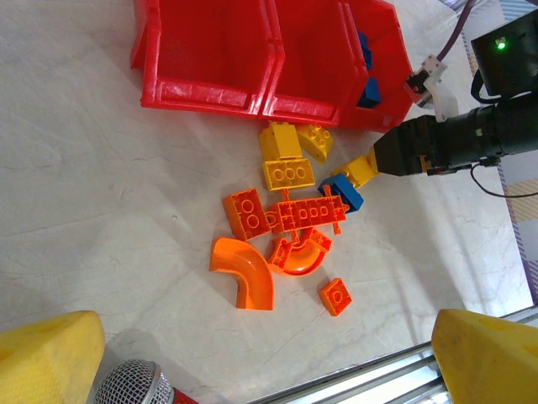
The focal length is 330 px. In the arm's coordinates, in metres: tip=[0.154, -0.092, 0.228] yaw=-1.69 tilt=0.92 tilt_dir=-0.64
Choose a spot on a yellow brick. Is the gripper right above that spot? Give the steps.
Yellow brick: at (279, 140)
Going straight down, the gripper lands at: (120, 316)
Gap right in the image ≈ 0.136 m
Gap up in the image ≈ 0.178 m
Image right, in the arm's axes = (cos(yaw), sin(yaw)) = (cos(-1.69), sin(-1.69)) = (-0.119, -0.993)
Image up, in the arm's axes = (-sin(yaw), cos(yaw)) = (0.993, -0.119)
Move = gap right × image right + gap up × image up = 0.136 × (-0.119, -0.993) + 0.178 × (0.993, -0.119) = (0.161, -0.156) m
Target = tip + move = (0.154, -0.092) + (0.161, -0.156) = (0.315, -0.248) m
Distance to move = √(0.161² + (-0.156)²) = 0.224 m
Lined up (within 0.02 m)? 0.224 ≥ 0.02, so no
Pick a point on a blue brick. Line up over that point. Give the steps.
Blue brick: at (340, 185)
Going straight down, the gripper lands at: (120, 316)
Gap right in the image ≈ 0.224 m
Gap up in the image ≈ 0.145 m
Image right, in the arm's axes = (cos(yaw), sin(yaw)) = (cos(-1.69), sin(-1.69)) = (-0.119, -0.993)
Image up, in the arm's axes = (-sin(yaw), cos(yaw)) = (0.993, -0.119)
Move = gap right × image right + gap up × image up = 0.224 × (-0.119, -0.993) + 0.145 × (0.993, -0.119) = (0.117, -0.240) m
Target = tip + move = (0.154, -0.092) + (0.117, -0.240) = (0.271, -0.332) m
Distance to move = √(0.117² + (-0.240)²) = 0.267 m
Lined up before the move (within 0.02 m)? 0.267 ≥ 0.02, so no
